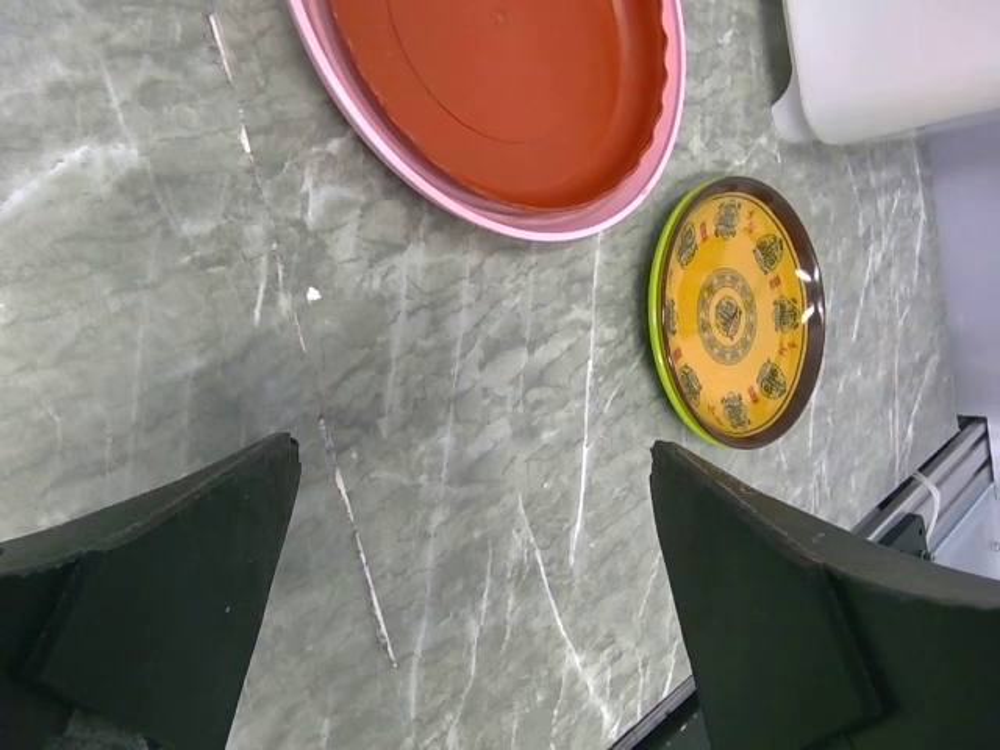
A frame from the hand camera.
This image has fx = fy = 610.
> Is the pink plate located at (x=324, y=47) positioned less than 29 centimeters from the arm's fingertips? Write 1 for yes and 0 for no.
1
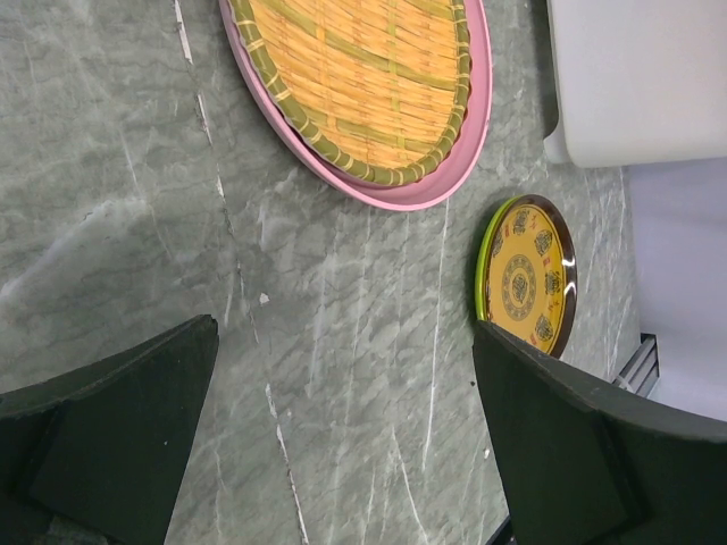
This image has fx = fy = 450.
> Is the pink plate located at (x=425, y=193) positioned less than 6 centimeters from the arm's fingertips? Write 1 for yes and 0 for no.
0
